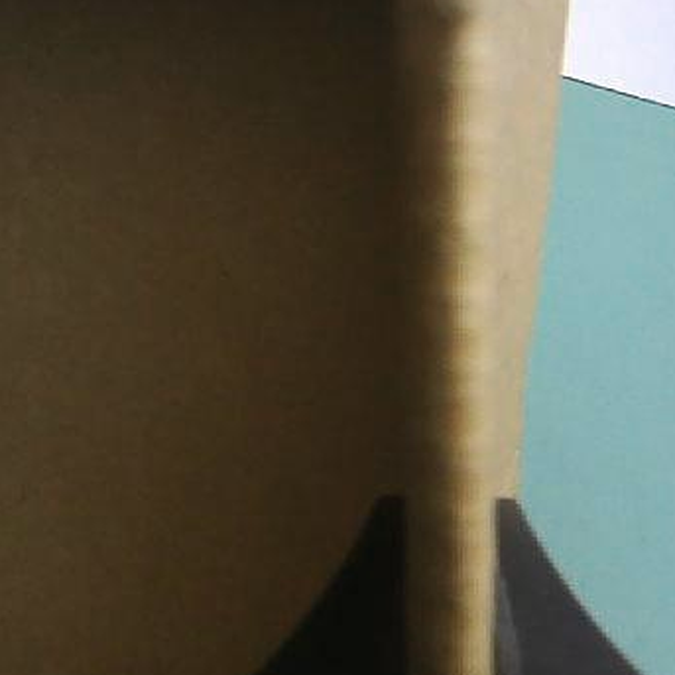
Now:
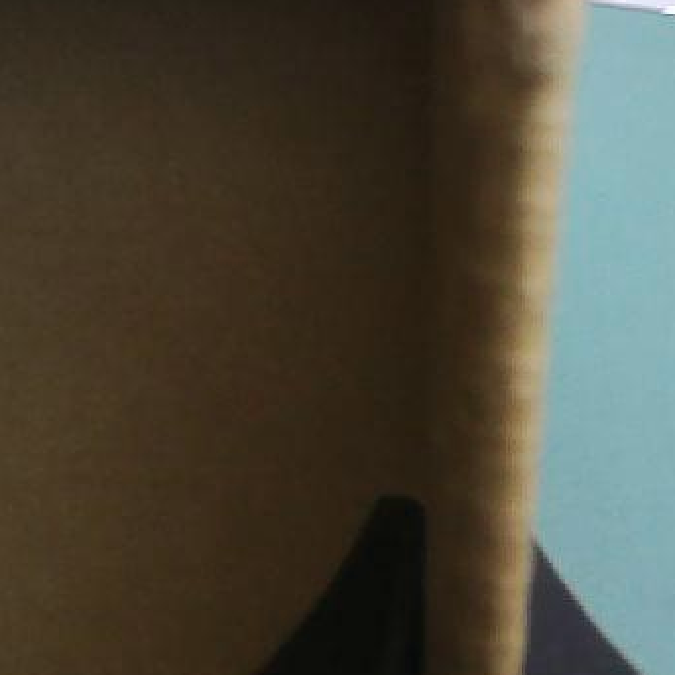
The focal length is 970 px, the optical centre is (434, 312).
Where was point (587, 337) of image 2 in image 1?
[577, 407]
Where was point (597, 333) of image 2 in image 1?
[587, 405]
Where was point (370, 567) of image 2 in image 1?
on the gripper
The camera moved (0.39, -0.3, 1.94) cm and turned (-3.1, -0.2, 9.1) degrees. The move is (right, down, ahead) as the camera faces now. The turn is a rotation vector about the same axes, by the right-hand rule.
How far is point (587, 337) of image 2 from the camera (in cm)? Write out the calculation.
In image 1: (577, 407)
Lens distortion: small
With the camera's turn undone = (577, 407) rotated by (3.1, 0.2, -9.1) degrees = (589, 331)
Shift in y = 331 - 337 = -6 px, too small to triangulate
Depth by eye ≈ 49.1 cm
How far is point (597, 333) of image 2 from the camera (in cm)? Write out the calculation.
In image 1: (587, 405)
Lens distortion: small
With the camera's turn undone = (587, 405) rotated by (3.1, 0.2, -9.1) degrees = (599, 327)
Shift in y = 327 - 333 = -6 px, too small to triangulate
Depth by eye ≈ 49.3 cm
